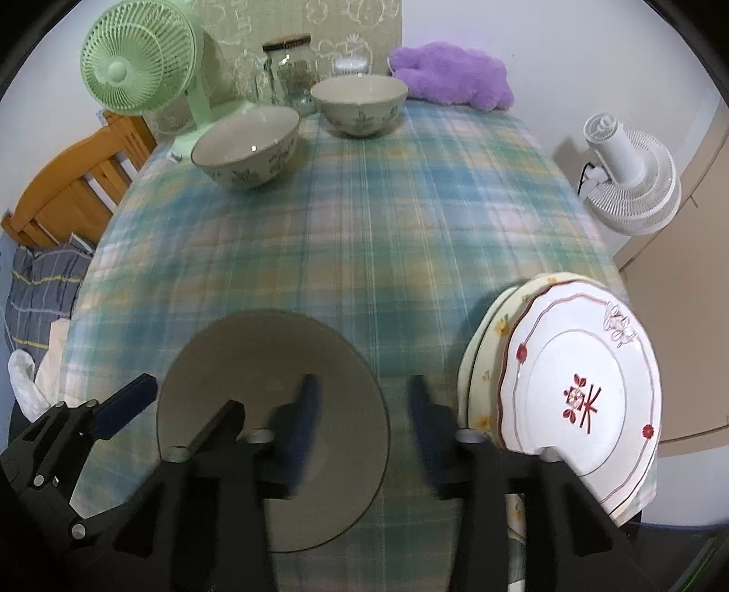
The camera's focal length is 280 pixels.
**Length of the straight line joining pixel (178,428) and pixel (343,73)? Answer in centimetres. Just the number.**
49.8

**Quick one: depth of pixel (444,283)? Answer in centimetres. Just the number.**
22.6

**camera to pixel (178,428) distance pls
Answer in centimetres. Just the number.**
11.8

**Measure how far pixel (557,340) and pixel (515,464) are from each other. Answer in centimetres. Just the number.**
14.8

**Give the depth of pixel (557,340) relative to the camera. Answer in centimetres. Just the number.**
16.9

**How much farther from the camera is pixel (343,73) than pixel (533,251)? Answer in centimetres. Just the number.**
9.1

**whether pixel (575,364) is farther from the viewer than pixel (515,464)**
yes

